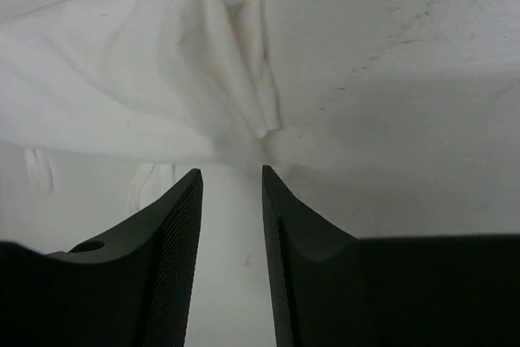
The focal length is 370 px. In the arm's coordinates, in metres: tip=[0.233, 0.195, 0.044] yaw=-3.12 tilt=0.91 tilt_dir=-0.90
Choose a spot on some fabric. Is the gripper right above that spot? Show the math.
Fabric: pixel (49, 78)
Spot straight below the gripper: (273, 158)
Error right in the picture: about -0.193 m
Error up in the picture: about 0.035 m
Picture right, in the arm's axes = (cos(yaw), sin(yaw)) = (cos(-3.12), sin(-3.12)) = (-1.000, -0.022)
Picture up, in the arm's axes = (-sin(yaw), cos(yaw)) = (0.022, -1.000)
Move = error right * picture right + error up * picture up = -0.193 * (-1.000, -0.022) + 0.035 * (0.022, -1.000) = (0.194, -0.031) m
Target = tip + move = (0.233, 0.195) + (0.194, -0.031) = (0.427, 0.164) m
Length of the move = sqrt(0.194^2 + (-0.031)^2) = 0.196 m
Lined up (within 0.02 m)? 0.196 >= 0.02, so no
